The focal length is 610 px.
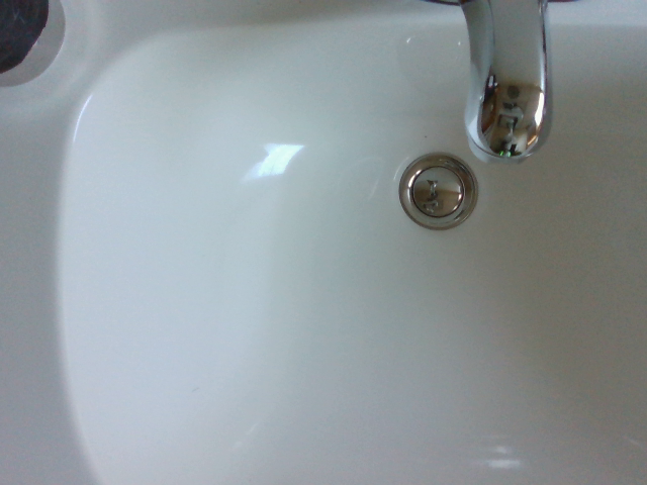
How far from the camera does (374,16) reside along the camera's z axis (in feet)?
0.97
